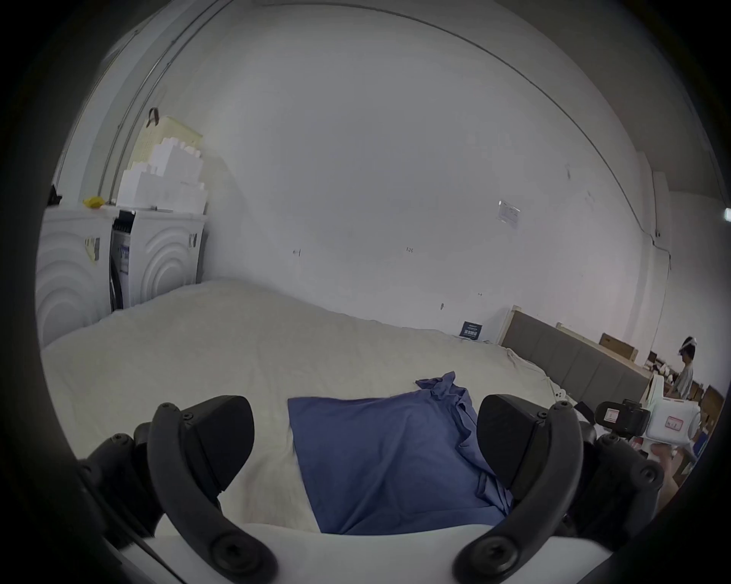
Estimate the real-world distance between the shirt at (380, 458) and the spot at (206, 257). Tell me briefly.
Estimated: 145.4 cm.

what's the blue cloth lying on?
a cream-coloured covered surface

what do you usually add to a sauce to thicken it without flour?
cornstarch mixed with cold water

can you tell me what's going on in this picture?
a fisheye view from a gripper shows its two black jaws over a blue piece of fabric on a wide cream-covered surface, with a white wall behind and a person off in the background on the right.

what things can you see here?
blue cloth, cream cover, black gripper jaws, white machine-like panels, grey padded panel, white wall, a person

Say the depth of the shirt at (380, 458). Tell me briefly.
I'd estimate 35.1 cm.

